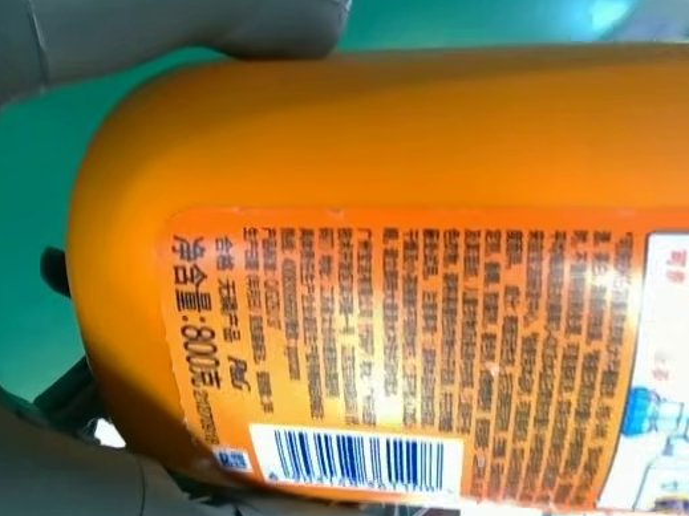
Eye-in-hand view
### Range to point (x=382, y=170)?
I'd say 80 mm.

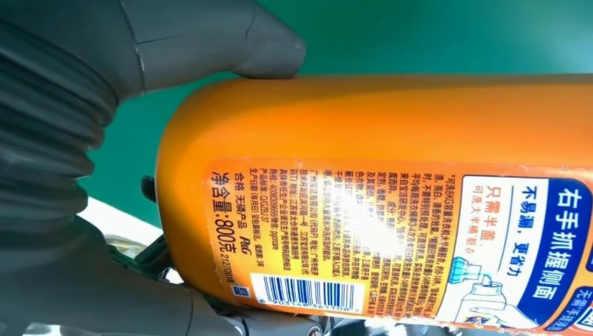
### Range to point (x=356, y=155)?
I'd say 79 mm.

